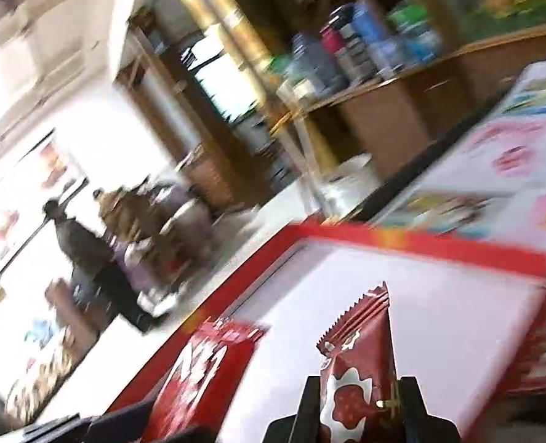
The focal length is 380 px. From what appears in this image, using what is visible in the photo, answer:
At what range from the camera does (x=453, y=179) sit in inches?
13.24

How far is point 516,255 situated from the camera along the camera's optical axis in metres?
0.17

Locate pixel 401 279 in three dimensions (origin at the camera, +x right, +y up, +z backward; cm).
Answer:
(8.5, -3.8, -23.9)

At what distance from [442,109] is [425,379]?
1425mm

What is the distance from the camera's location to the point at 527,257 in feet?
0.53

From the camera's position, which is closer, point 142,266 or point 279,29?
point 279,29

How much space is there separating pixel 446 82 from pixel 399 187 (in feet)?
3.80

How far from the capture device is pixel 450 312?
0.19 meters

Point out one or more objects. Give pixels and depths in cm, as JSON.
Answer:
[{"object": "dark red snack", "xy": [357, 422], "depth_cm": 8.1}]

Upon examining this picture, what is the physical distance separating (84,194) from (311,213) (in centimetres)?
336.7

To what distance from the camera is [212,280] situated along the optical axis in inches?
116.39

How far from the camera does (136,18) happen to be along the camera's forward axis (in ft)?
10.81

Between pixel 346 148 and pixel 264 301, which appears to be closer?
pixel 264 301

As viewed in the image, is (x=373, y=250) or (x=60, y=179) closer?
(x=373, y=250)

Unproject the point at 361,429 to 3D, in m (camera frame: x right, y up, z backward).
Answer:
(0.020, -0.050, -0.080)

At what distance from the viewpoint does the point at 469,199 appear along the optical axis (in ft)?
0.95

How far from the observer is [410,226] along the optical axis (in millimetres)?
312

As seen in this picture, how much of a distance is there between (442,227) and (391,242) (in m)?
0.06
